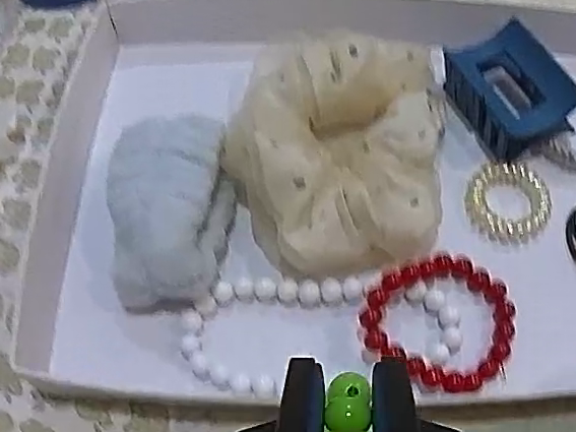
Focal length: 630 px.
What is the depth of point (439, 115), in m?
0.302
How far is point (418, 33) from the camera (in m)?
0.338
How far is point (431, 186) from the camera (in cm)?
26.6
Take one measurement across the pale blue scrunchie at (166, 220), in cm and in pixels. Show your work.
True size ≈ 5.5 cm
Edge pixels: (109, 218), (236, 208)
Apparent size = √((236 − 109)² + (218 − 208)²) = 127 px
